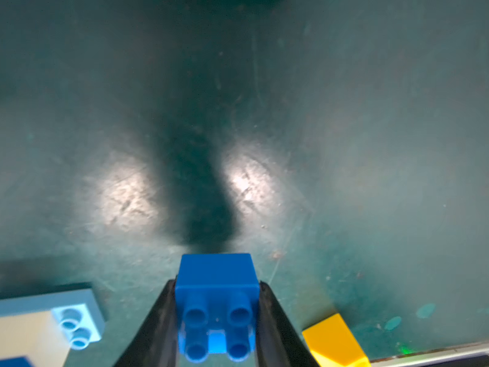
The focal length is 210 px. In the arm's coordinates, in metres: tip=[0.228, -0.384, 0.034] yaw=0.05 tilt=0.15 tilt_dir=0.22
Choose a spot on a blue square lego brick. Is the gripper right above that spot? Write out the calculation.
Blue square lego brick: pixel (215, 276)
Going straight down, the gripper lands at: (218, 294)
Gap right in the image: about -0.003 m
Gap up in the image: about 0.022 m
Image right, in the arm's axes = (cos(yaw), sin(yaw)) = (cos(0.05), sin(0.05)) = (0.999, 0.050)
Image up, in the arm's axes = (-sin(yaw), cos(yaw)) = (-0.050, 0.999)
Move = gap right * image right + gap up * image up = -0.003 * (0.999, 0.050) + 0.022 * (-0.050, 0.999) = (-0.004, 0.022) m
Target = tip + move = (0.228, -0.384) + (-0.004, 0.022) = (0.224, -0.362) m
Length of the move = sqrt((-0.004)^2 + 0.022^2) = 0.022 m
Lined up (within 0.02 m)? 0.022 >= 0.02, so no
